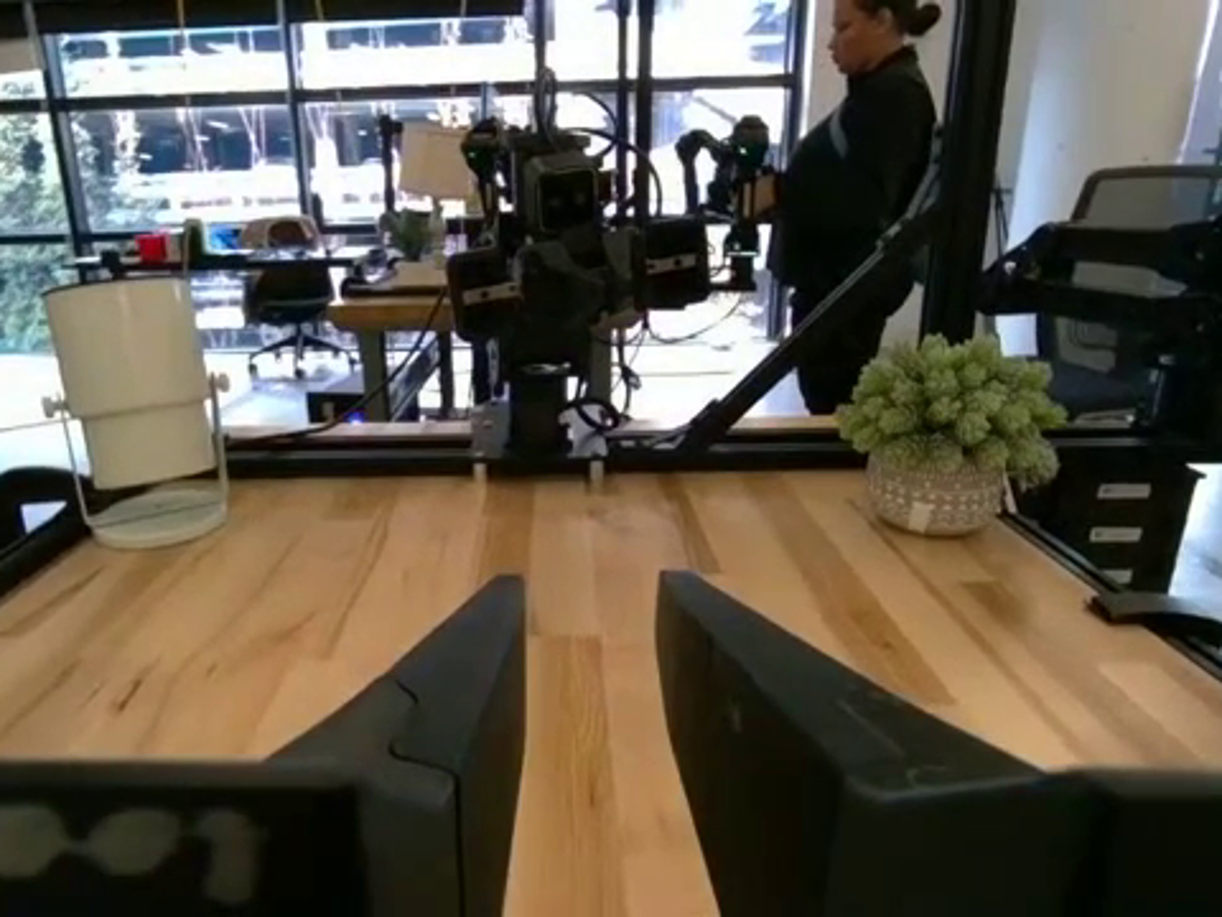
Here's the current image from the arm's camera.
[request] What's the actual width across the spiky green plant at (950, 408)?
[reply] 3.6 in.
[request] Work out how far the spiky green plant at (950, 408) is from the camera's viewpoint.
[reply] 22.1 in.
